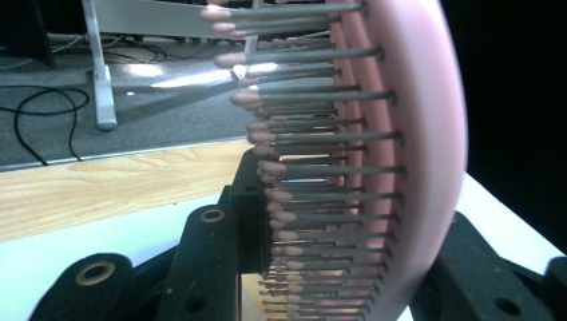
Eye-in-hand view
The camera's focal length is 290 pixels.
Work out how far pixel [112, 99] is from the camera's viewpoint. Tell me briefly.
The depth of pixel [112, 99] is 1297 mm.

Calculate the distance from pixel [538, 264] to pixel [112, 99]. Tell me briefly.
As the crow flies, pixel [538, 264] to pixel [112, 99] is 1487 mm.

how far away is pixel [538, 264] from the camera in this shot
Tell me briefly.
Pixel [538, 264] is at a depth of 329 mm.

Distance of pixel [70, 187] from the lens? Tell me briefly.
The range from the camera to pixel [70, 187] is 279 mm.

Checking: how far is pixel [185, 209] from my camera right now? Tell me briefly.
Along the camera's viewing axis, pixel [185, 209] is 269 mm out.

